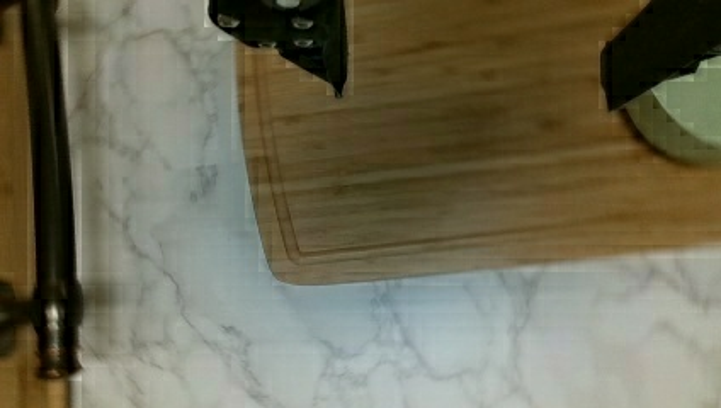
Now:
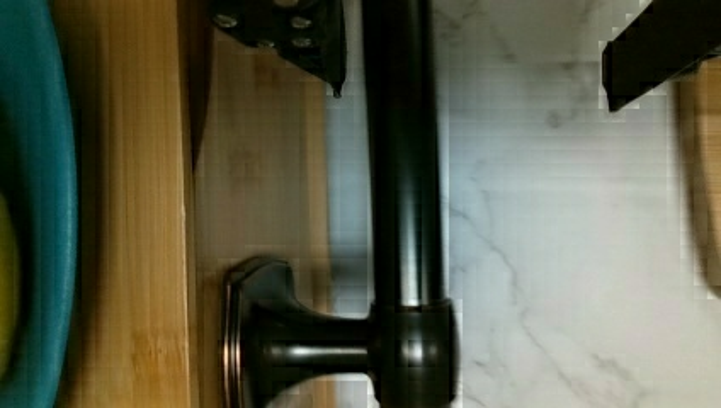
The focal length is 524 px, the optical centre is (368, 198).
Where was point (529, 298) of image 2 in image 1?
[185, 299]
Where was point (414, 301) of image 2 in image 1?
[53, 282]
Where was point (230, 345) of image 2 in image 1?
out of view
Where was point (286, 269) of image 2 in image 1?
[8, 285]
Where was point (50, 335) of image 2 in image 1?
out of view
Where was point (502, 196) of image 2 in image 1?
[168, 243]
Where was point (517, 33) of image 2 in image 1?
[171, 153]
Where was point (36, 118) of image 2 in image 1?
out of view
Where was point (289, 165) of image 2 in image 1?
[22, 234]
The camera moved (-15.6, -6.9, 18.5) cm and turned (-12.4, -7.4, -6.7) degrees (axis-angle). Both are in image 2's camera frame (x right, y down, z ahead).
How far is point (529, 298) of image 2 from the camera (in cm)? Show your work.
Match in image 1: (185, 299)
Lens distortion: small
With the camera's turn undone = (185, 299) rotated by (12.4, 7.4, 6.7) degrees = (257, 166)
Parallax in x = 257 - 529 = -272 px
Pixels from centre = 257 - 368 = -111 px
Depth = (focal length * move right - pixels from centre * move ahead) / parallax = (524 * (-15.6) - (-111) * 18.5) / (-272) = (-8174.4 - (-2053.5)) / (-272) = -6120.9 / (-272) = 22.5 cm
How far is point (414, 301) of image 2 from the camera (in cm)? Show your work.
Match in image 1: (53, 282)
Lens distortion: small
With the camera's turn undone = (53, 282) rotated by (12.4, 7.4, 6.7) degrees = (139, 135)
Parallax in x = 139 - 414 = -275 px
Pixels from centre = 139 - 368 = -229 px
Depth = (focal length * move right - pixels from centre * move ahead) / parallax = (524 * (-15.6) - (-229) * 18.5) / (-275) = (-8174.4 - (-4236.5)) / (-275) = -3937.9 / (-275) = 14.3 cm
